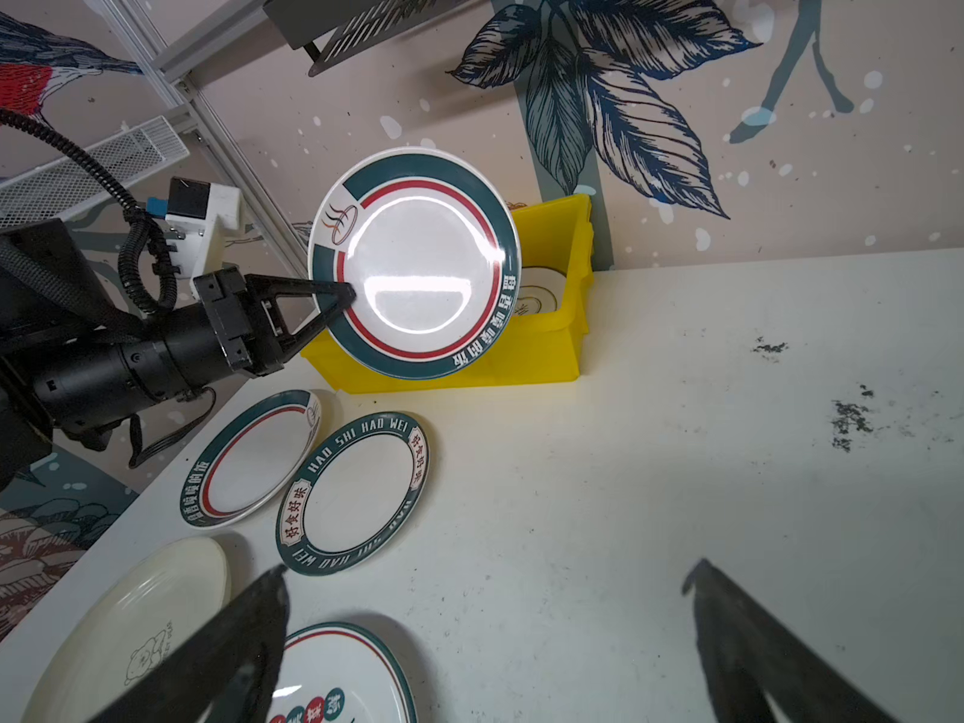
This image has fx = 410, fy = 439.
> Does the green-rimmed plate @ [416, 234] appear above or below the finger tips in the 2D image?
above
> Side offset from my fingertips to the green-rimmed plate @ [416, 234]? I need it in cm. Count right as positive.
-6.1
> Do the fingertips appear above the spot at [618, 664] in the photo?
yes
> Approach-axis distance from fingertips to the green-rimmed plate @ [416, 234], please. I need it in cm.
29.4
